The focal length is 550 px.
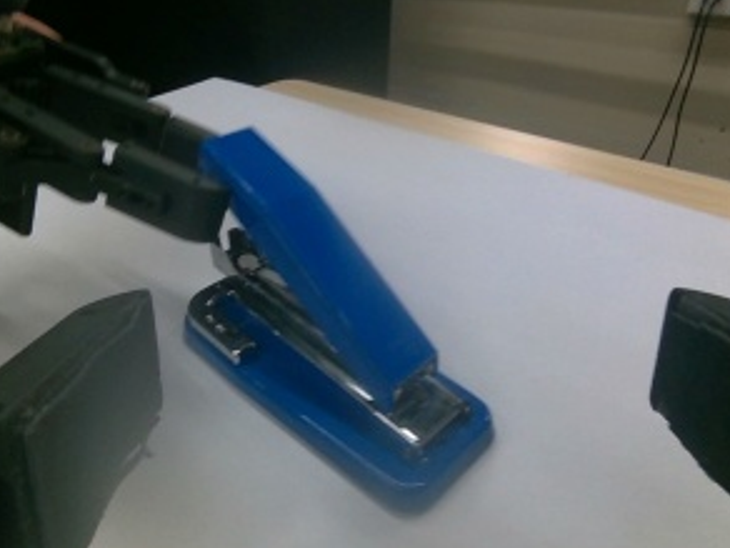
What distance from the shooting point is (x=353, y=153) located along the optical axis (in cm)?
39.7

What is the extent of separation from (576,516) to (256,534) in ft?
0.318

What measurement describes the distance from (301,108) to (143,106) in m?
0.281

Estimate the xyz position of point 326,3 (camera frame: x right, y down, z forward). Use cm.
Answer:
(-7.6, -53.1, 106.4)

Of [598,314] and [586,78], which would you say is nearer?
[598,314]

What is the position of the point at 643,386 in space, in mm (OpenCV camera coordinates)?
(105, 42, 206)

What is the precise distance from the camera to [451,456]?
17.2 centimetres

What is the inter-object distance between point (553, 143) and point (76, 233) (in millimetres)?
362

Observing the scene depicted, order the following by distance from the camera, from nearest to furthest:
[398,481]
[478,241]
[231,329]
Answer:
[398,481] < [231,329] < [478,241]

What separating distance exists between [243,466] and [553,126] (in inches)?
56.73

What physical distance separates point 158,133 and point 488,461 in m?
0.176

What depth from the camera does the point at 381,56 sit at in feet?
4.107

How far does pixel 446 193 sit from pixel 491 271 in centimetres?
8.6

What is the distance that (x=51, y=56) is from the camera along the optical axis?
0.711ft

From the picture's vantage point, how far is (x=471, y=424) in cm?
18.2

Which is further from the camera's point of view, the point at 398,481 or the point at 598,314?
the point at 598,314

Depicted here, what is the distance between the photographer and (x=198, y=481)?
17.8 cm

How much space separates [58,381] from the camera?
0.210ft

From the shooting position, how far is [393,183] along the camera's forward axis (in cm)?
35.3

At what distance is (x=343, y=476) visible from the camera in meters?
0.178

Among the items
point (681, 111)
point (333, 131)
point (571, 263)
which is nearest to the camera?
point (571, 263)

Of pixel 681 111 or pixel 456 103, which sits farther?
pixel 456 103

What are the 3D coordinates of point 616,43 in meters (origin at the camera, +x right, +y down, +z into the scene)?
(0.581, -0.533, 1.260)
